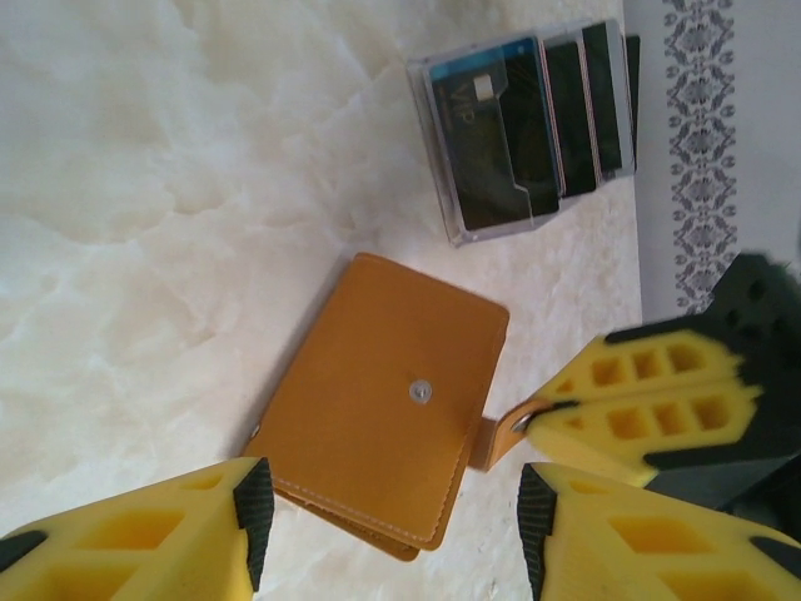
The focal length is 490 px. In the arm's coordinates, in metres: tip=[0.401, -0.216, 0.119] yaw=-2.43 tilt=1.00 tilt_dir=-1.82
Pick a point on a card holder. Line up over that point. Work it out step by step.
Card holder: at (382, 401)
Going straight down, the gripper lands at: (142, 419)
Error right in the picture: about 0.075 m
Error up in the picture: about 0.001 m
Picture right, in the arm's axes = (cos(yaw), sin(yaw)) = (cos(-2.43), sin(-2.43)) = (-0.757, -0.653)
Picture up, in the arm's axes = (-sin(yaw), cos(yaw)) = (0.653, -0.757)
Move = error right * picture right + error up * picture up = 0.075 * (-0.757, -0.653) + 0.001 * (0.653, -0.757) = (-0.056, -0.050) m
New position = tip + move = (0.401, -0.216) + (-0.056, -0.050) = (0.345, -0.266) m
Distance to move = sqrt((-0.056)^2 + (-0.050)^2) = 0.075 m
Already lined up (within 0.02 m)? 0.075 >= 0.02, so no
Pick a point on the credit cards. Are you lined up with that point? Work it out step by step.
Credit cards: at (526, 132)
Going straight down, the gripper lands at: (142, 419)
Error right in the picture: about 0.173 m
Error up in the picture: about 0.135 m
Picture right, in the arm's axes = (cos(yaw), sin(yaw)) = (cos(-2.43), sin(-2.43)) = (-0.757, -0.653)
Picture up, in the arm's axes = (-sin(yaw), cos(yaw)) = (0.653, -0.757)
Move = error right * picture right + error up * picture up = 0.173 * (-0.757, -0.653) + 0.135 * (0.653, -0.757) = (-0.043, -0.215) m
New position = tip + move = (0.401, -0.216) + (-0.043, -0.215) = (0.358, -0.431) m
Distance to move = sqrt((-0.043)^2 + (-0.215)^2) = 0.219 m
Lined up (within 0.02 m)? 0.219 >= 0.02, so no
